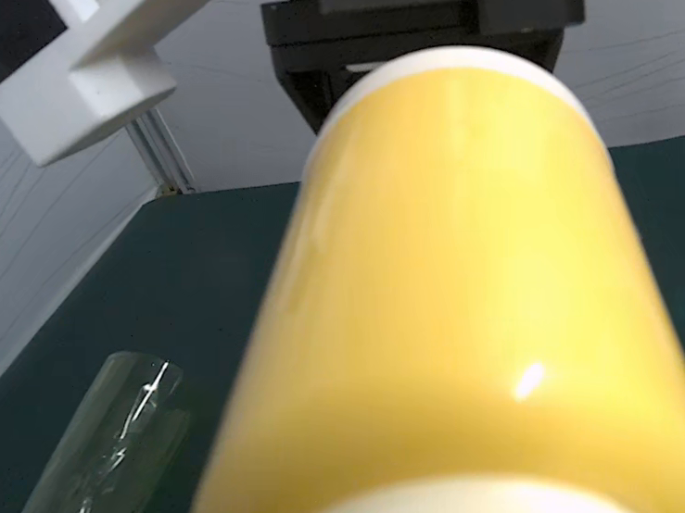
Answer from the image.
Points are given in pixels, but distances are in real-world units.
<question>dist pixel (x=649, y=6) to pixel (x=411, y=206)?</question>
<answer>62.0 centimetres</answer>
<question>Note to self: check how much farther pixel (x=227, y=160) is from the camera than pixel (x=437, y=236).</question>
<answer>80.2 centimetres</answer>
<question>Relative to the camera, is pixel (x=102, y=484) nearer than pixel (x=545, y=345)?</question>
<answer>No</answer>
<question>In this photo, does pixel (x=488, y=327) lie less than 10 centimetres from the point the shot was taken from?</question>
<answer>Yes</answer>
